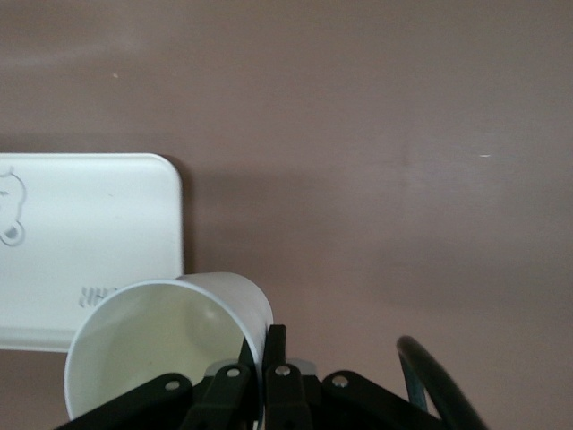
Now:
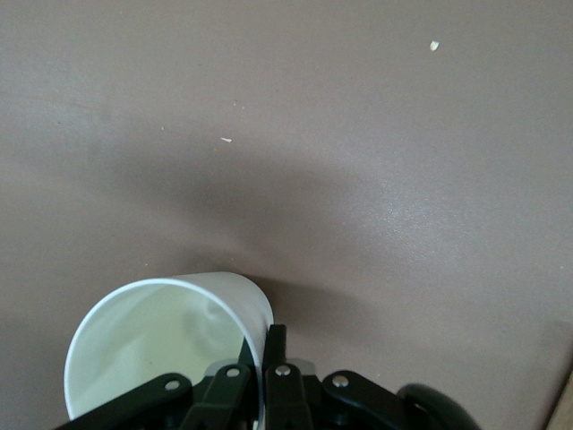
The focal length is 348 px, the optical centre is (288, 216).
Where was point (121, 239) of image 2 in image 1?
[435, 231]
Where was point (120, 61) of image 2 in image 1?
[409, 128]
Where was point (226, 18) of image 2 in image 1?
[468, 85]
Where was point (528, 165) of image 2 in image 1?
out of view
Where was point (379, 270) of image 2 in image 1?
out of view
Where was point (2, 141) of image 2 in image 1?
[346, 196]
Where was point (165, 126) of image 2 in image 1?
[447, 158]
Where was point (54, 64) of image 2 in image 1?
[368, 141]
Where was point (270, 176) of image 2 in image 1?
[519, 168]
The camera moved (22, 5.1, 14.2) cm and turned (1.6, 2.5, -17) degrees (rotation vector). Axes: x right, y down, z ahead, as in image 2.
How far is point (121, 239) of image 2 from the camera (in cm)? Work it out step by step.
Match in image 1: (435, 231)
Lens distortion: small
With the camera's turn undone = (435, 231) rotated by (-1.6, -2.5, 17) degrees = (406, 280)
Disparity in x = 406 − 121 = 285 px
Pixels from centre = 406 − 288 = 118 px
Depth = (focal length × move right − pixels from centre × move ahead) / disparity = (348 × 22 − 118 × 14.2) / 285 = (7656 − 1675.6) / 285 = 5980.4 / 285 = 21.0 cm
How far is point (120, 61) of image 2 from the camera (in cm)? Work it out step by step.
Match in image 1: (409, 128)
Lens distortion: small
With the camera's turn undone = (409, 128) rotated by (-1.6, -2.5, 17) degrees = (410, 175)
Disparity in x = 410 − 120 = 290 px
Pixels from centre = 410 − 288 = 122 px
Depth = (focal length × move right − pixels from centre × move ahead) / disparity = (348 × 22 − 122 × 14.2) / 290 = (7656 − 1732.4) / 290 = 5923.6 / 290 = 20.4 cm
